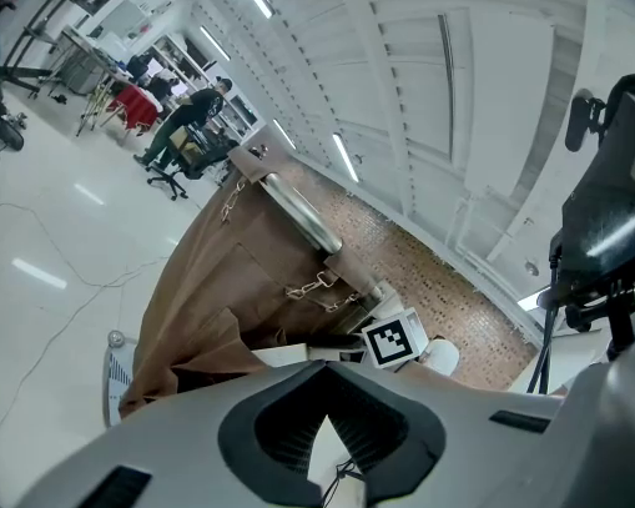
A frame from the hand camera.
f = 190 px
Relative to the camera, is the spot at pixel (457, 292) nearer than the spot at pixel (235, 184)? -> no
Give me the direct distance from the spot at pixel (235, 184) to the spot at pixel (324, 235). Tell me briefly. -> Estimated: 15.6 cm.
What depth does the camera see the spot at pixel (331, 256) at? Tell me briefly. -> 22.2 cm from the camera.
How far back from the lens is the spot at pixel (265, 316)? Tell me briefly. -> 26.3 cm, roughly.
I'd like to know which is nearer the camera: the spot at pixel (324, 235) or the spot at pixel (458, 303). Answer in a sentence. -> The spot at pixel (324, 235) is closest.
